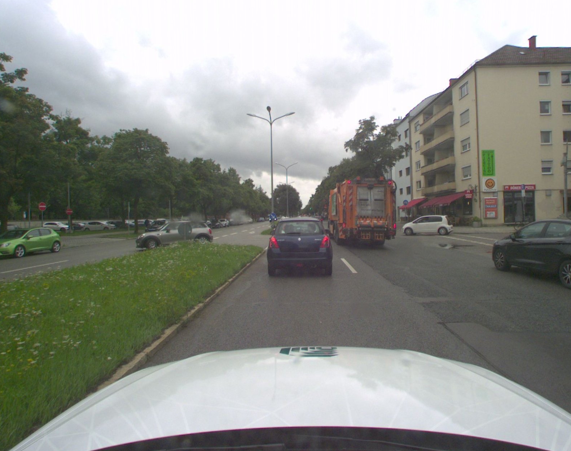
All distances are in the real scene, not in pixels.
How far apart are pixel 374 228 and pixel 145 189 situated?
3010 centimetres

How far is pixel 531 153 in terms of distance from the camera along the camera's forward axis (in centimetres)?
3077

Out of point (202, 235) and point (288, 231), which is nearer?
point (288, 231)

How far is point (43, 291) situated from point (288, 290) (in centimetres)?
486

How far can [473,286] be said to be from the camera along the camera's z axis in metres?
7.25

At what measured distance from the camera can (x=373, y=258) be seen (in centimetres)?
1223

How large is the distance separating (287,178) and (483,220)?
34.9 m

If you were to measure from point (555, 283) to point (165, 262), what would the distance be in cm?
925

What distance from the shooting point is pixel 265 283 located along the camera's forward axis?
8.24 metres

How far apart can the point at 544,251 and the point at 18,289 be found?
10.7 meters

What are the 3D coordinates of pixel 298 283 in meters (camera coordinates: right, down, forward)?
(0.31, 1.29, 7.94)

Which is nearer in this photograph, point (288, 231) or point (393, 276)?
point (393, 276)

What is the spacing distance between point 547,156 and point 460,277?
101 ft

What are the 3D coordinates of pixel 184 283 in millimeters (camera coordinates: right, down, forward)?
(-1859, 1061, 6675)

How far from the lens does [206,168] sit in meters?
55.9

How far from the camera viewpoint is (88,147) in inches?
1718

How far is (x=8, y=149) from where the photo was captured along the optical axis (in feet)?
73.4

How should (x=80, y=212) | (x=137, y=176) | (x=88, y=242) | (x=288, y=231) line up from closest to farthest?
(x=288, y=231)
(x=88, y=242)
(x=137, y=176)
(x=80, y=212)

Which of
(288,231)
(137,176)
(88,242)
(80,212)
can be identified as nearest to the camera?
(288,231)

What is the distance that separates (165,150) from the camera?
37.7m

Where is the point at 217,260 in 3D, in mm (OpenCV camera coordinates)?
(-1845, 928, 9756)

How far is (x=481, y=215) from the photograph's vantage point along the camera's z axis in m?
31.3

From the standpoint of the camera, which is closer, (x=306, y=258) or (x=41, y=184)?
(x=306, y=258)
